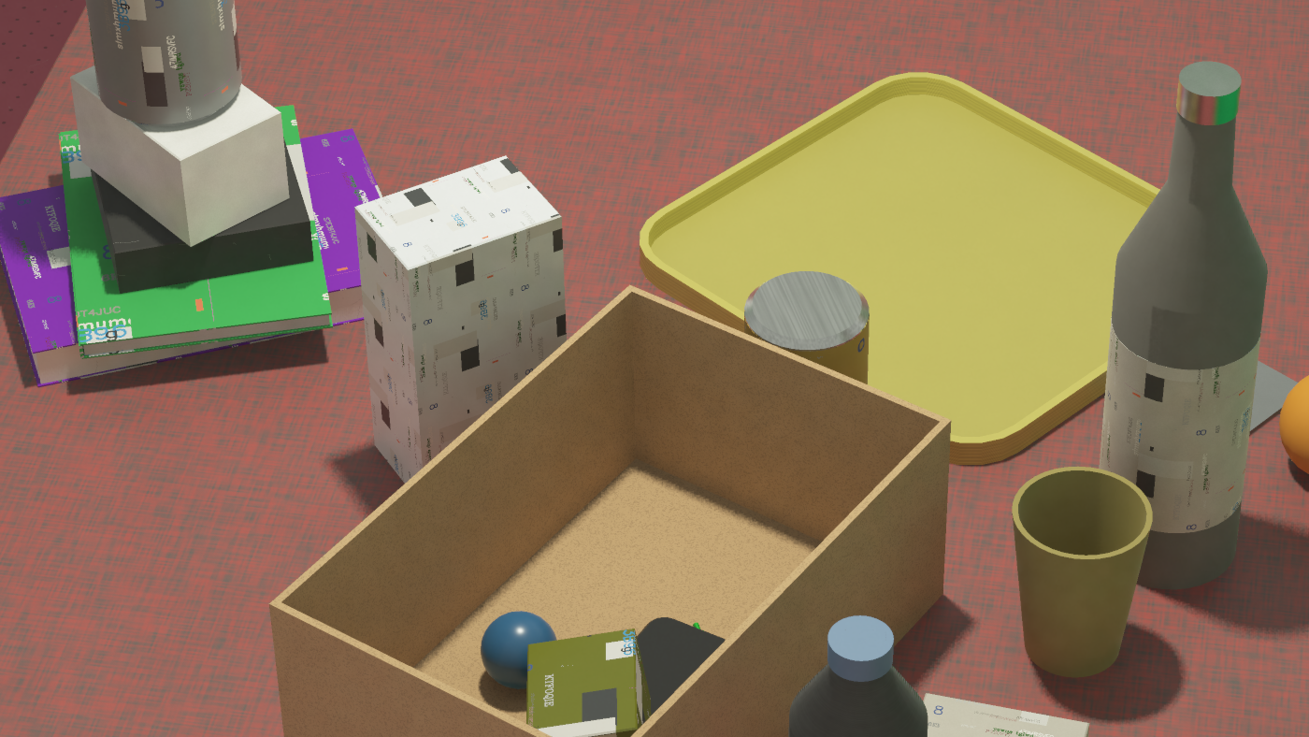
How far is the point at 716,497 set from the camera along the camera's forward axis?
1.986m

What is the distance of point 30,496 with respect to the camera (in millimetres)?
2000

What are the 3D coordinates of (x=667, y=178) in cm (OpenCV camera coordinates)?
(0.8, -11.6, 221.8)

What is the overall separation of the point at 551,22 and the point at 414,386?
482mm

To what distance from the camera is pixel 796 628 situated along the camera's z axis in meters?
1.783

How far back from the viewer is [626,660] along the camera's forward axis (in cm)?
180.2

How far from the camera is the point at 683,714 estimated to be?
5.608 feet

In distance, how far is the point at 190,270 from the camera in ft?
6.827

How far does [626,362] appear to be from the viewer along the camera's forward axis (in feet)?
6.438

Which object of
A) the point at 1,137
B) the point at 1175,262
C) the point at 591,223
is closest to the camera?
the point at 1175,262

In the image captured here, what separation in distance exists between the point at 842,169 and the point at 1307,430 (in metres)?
0.381

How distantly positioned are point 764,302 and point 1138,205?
353mm

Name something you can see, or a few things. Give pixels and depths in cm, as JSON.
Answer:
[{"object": "bottle", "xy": [1187, 343], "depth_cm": 182.2}, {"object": "cup", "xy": [1078, 565], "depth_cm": 181.5}]

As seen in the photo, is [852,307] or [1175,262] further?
[852,307]

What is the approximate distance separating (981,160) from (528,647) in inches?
21.46

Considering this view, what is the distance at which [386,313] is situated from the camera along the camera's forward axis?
1.934 metres

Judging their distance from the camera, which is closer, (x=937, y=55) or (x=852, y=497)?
(x=852, y=497)

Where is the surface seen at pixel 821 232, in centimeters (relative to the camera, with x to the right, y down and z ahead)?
(9.9, -8.1, 216.9)
